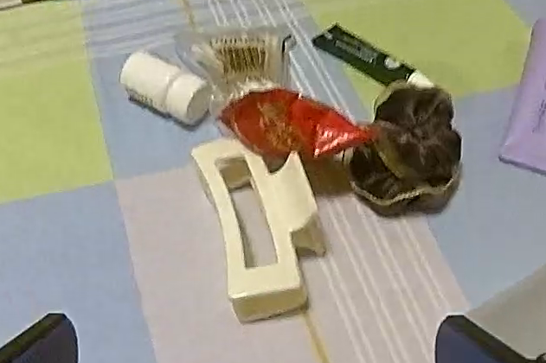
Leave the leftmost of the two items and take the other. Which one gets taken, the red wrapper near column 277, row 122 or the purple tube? The purple tube
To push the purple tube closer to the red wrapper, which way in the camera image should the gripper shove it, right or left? Left
